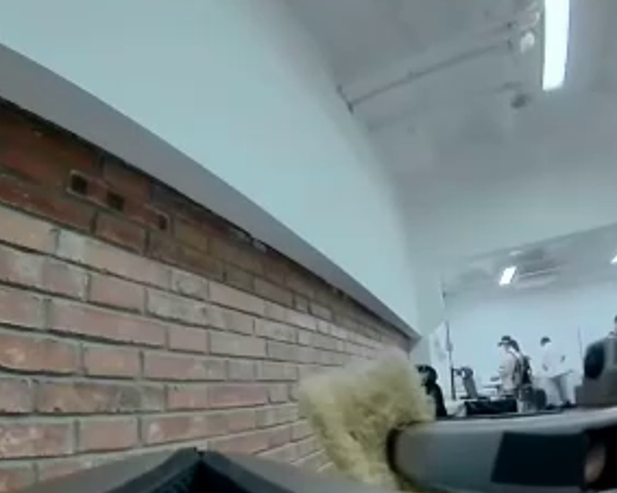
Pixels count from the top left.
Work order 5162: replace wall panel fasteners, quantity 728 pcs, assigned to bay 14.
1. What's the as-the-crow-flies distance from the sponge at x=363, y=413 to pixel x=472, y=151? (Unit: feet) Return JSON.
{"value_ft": 13.0}
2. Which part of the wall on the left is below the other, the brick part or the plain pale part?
The brick part
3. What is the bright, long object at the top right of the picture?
It is a lit ceiling light.
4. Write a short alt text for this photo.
A tilted view from a gripper shows a fuzzy yellowish object near a brick wall, with people in the background of a white room.
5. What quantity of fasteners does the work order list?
728 pcs
